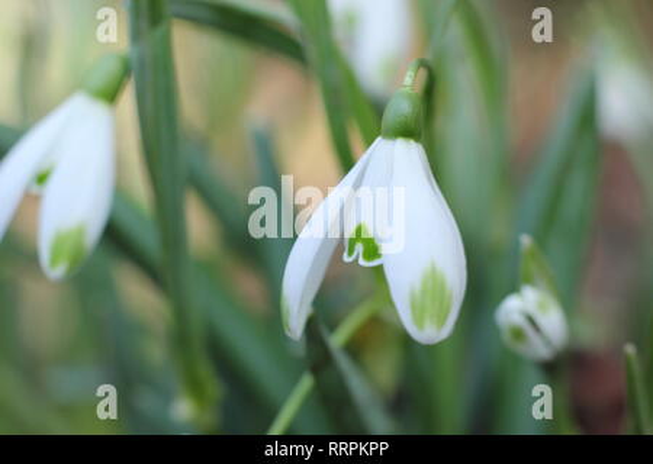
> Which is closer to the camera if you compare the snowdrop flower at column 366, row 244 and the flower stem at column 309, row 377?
the snowdrop flower
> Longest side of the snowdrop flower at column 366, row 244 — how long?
3.0 centimeters
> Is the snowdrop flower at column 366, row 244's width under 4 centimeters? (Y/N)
Y
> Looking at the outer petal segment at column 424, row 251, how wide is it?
0.9 centimeters
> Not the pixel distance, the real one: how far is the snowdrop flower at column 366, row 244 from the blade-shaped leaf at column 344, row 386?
3.6 centimeters
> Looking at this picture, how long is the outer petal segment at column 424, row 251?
2.3 centimeters
